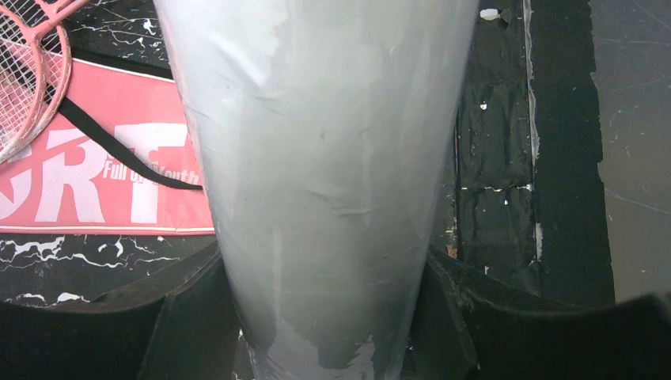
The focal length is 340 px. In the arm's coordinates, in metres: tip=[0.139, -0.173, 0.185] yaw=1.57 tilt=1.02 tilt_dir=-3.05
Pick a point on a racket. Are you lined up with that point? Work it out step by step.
Racket: at (36, 59)
Where the gripper would land if lowered straight down: (324, 234)
Error right in the picture ≈ -0.343 m
Error up in the picture ≈ 0.190 m
Picture right, in the arm's axes = (cos(yaw), sin(yaw)) = (cos(1.57), sin(1.57)) = (0.001, 1.000)
Picture up, in the arm's axes = (-sin(yaw), cos(yaw)) = (-1.000, 0.001)
Move = error right * picture right + error up * picture up = -0.343 * (0.001, 1.000) + 0.190 * (-1.000, 0.001) = (-0.190, -0.343) m
Goal = tip + move = (0.139, -0.173) + (-0.190, -0.343) = (-0.051, -0.516) m
Distance to move = sqrt((-0.190)^2 + (-0.343)^2) = 0.392 m
Lined up (within 0.02 m)? 0.392 >= 0.02, so no
